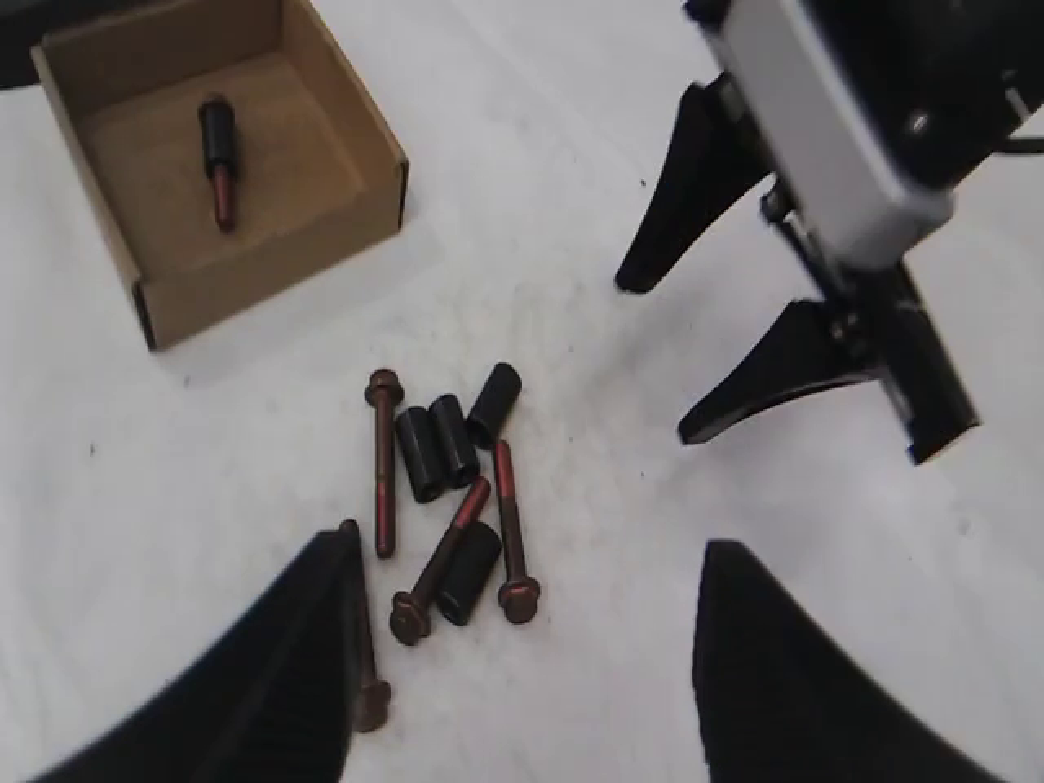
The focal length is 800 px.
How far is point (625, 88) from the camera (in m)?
0.463
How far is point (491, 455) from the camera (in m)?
0.342
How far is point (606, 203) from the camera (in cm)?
41.9
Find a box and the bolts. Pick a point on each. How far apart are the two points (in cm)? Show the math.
Box: pixel (279, 245), depth ≈ 32.9 cm
Bolts: pixel (384, 465), depth ≈ 32.5 cm
Difference across the image ≈ 9.9 cm
Depth difference = 32.9 − 32.5 = 0.4 cm
Straight-line distance = √(difference across the image² + depth difference²) = √(9.9² + 0.4²) = 9.9 cm
